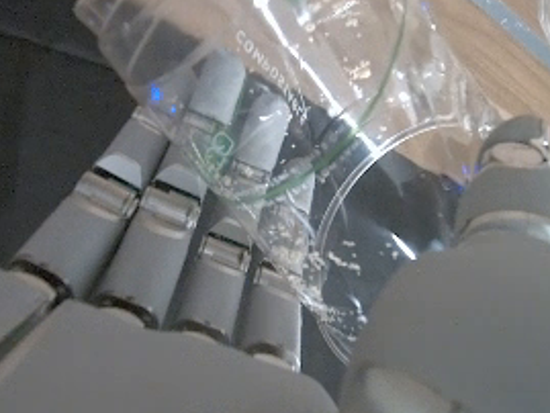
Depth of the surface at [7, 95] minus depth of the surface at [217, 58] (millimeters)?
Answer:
368 mm.
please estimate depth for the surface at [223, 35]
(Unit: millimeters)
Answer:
98 mm.
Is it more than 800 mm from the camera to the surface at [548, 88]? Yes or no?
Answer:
No.
